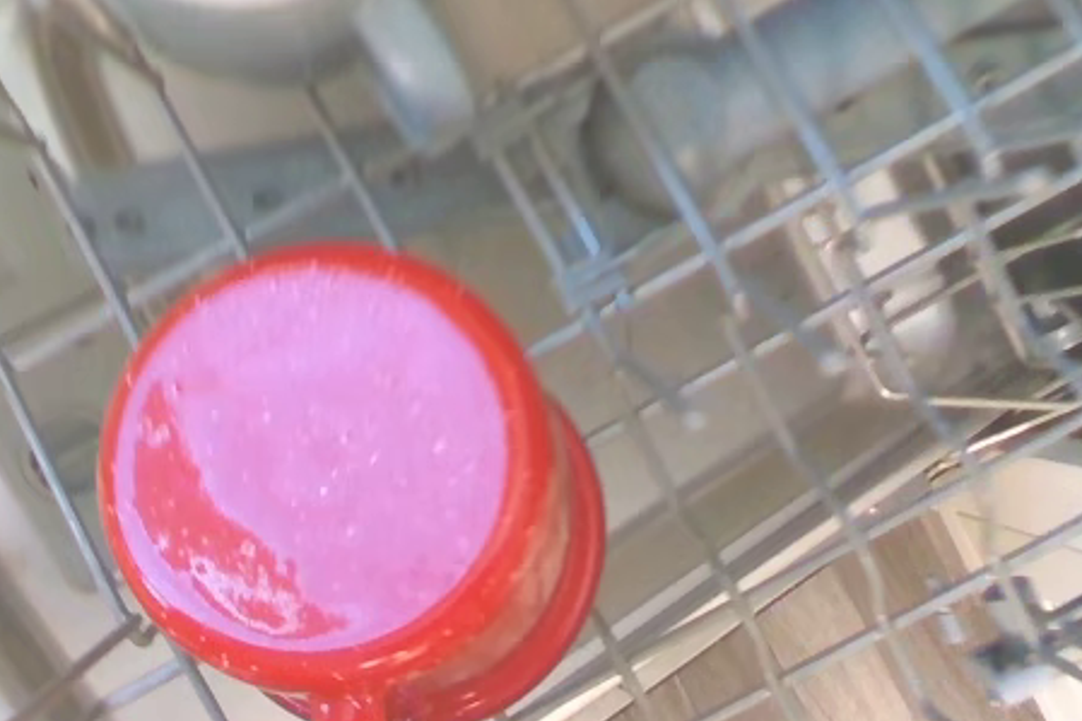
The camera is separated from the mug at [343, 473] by 24 centimeters.
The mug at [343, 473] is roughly 7 centimeters across.
